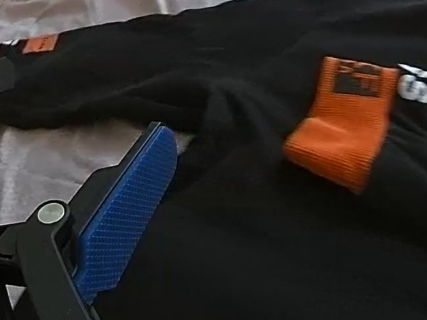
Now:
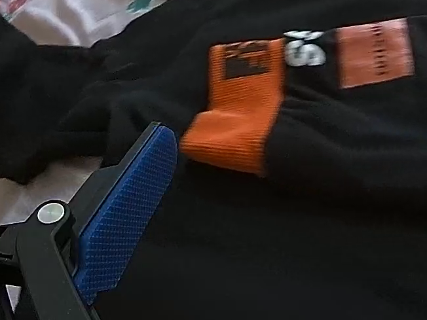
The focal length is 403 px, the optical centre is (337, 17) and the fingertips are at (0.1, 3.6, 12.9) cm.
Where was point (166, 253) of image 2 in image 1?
[227, 250]
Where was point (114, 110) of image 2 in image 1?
[212, 92]
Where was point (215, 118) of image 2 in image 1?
[320, 126]
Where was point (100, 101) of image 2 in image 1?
[192, 78]
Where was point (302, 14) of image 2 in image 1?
[410, 49]
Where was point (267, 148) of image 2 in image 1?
[371, 169]
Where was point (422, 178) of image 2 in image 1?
out of view
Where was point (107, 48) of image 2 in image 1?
[196, 21]
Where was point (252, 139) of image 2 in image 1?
[357, 156]
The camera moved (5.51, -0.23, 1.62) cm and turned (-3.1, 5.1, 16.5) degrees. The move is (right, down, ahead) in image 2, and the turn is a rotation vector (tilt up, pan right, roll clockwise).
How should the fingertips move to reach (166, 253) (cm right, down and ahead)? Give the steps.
In image 1: (227, 250)
Lens distortion: too large to triangulate
Estimated depth ~ 15.7 cm
Right of the camera ~ -8.3 cm
Down from the camera ~ 11.4 cm
From the fingertips = (right, down, depth) - fingertips = (-8.3, 11.4, 15.7) - (0.1, 3.6, 12.9) = (-8.4, 7.8, 2.8) cm
Between the fingers? no
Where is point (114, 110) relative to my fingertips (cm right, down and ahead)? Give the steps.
In image 1: (212, 92)
Lens distortion: too large to triangulate
Estimated depth ~ 21.6 cm
Right of the camera ~ -13.8 cm
Down from the camera ~ 5.8 cm
From the fingertips = (right, down, depth) - fingertips = (-13.8, 5.8, 21.6) - (0.1, 3.6, 12.9) = (-13.9, 2.2, 8.7) cm
Between the fingers? no
